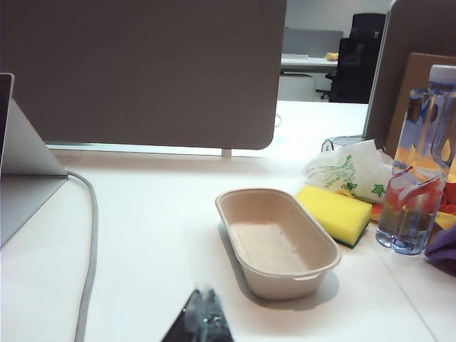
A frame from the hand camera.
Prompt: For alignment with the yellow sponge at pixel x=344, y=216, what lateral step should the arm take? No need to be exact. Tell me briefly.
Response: It's 15 cm right.

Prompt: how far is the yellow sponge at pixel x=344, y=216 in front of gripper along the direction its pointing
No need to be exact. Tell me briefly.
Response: Estimated 28 cm.

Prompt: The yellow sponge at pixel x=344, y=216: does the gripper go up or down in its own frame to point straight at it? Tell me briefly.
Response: It's down in the gripper's frame.

